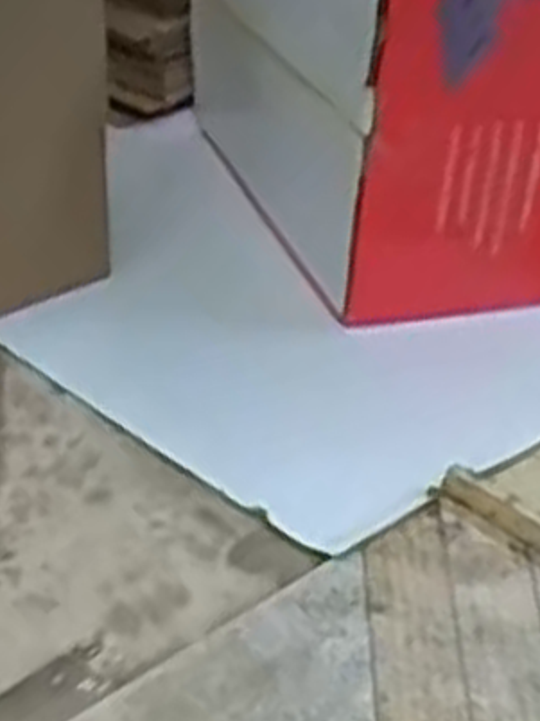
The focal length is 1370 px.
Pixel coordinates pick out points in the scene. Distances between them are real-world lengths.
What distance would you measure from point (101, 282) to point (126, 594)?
0.290 metres

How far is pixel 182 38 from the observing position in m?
1.089

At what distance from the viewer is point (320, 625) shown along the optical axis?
60.8 centimetres

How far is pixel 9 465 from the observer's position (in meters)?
0.713

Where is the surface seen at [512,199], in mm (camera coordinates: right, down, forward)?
(141, -93, 833)

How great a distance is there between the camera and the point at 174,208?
3.156 ft

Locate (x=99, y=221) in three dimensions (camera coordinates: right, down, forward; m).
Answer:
(-0.106, -0.086, 0.861)

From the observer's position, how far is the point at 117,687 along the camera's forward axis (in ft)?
1.886

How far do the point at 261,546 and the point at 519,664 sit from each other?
14.2cm

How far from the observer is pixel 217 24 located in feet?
3.370

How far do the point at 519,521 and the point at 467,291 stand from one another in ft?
0.722

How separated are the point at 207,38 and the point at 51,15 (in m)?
0.288

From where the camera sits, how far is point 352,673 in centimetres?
58.4

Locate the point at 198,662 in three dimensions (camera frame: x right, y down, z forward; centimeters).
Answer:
(-3.1, 13.1, 58.4)

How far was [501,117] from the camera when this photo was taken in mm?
800

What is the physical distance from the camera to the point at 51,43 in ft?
2.573

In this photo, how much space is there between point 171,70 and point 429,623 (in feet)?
1.978
